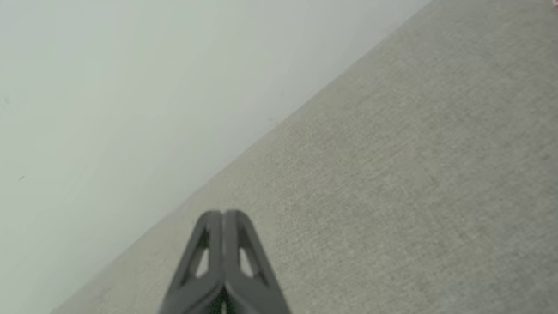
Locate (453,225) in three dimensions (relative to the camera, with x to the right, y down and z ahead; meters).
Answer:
(0.085, 0.034, 0.218)

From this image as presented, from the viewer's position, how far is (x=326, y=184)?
0.31 metres

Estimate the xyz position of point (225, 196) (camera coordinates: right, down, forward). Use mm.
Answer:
(-55, 40, 426)

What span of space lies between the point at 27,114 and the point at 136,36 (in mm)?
221

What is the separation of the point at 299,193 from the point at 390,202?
0.284 ft

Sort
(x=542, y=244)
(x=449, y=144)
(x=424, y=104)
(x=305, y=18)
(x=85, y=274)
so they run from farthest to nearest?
(x=85, y=274) → (x=305, y=18) → (x=424, y=104) → (x=449, y=144) → (x=542, y=244)

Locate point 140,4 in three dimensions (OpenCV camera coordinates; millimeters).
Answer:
(-184, -202, 556)

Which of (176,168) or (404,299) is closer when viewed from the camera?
(404,299)

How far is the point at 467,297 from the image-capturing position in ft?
0.62

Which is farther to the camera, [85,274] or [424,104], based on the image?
[85,274]

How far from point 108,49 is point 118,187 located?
23.2cm

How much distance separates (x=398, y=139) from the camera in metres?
0.29

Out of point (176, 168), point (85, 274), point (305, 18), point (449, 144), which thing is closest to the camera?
point (449, 144)

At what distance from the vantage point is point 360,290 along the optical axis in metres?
0.23

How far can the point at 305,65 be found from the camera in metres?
0.61

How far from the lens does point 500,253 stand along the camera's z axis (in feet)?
0.64

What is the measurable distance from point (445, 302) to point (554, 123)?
10.4 centimetres

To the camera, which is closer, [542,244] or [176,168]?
[542,244]

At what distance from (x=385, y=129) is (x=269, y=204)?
0.350 ft

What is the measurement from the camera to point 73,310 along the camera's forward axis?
20.87 inches

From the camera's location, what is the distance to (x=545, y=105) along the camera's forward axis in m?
0.23

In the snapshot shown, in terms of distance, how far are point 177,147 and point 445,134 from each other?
0.47m

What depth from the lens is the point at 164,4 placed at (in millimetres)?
559
